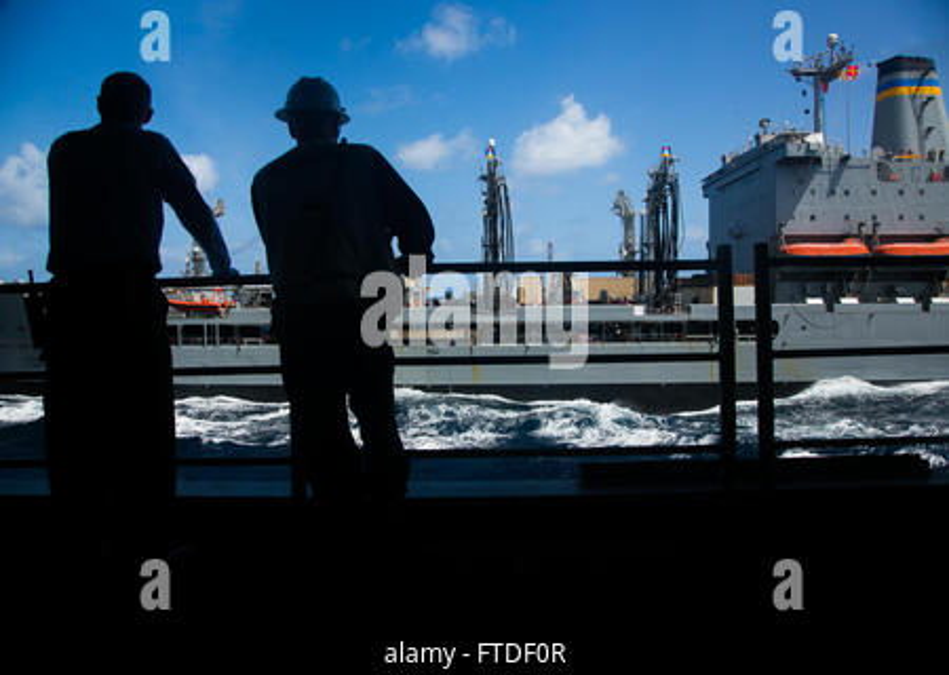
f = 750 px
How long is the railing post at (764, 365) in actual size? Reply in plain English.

Somewhere around 1.12 m.

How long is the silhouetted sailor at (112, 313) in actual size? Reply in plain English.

Somewhere around 1.66 m.

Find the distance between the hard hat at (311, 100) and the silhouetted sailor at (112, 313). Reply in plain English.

About 1.09 m, straight-line.

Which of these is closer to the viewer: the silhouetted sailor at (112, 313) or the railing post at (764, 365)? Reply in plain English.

That would be the silhouetted sailor.

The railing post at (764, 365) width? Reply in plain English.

I'd estimate 0.07 m.

